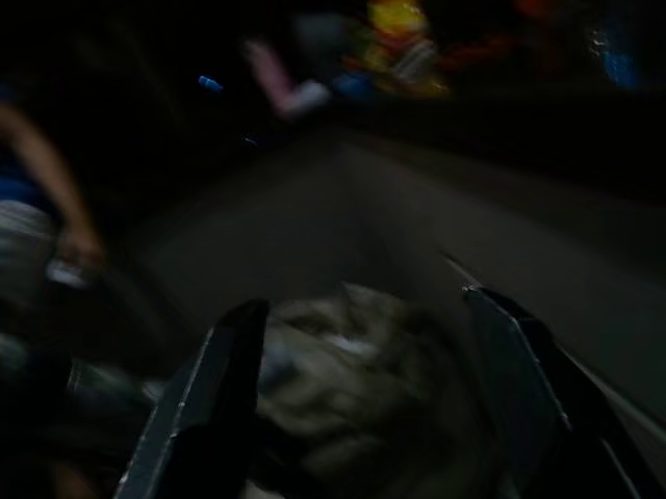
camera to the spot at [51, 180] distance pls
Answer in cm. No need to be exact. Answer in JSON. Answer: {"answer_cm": 87}
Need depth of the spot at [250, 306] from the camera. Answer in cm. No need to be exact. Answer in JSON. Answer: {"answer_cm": 10}
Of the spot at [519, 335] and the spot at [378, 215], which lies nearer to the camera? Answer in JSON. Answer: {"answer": "spot at [519, 335]"}
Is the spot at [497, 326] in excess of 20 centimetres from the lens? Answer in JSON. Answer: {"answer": false}
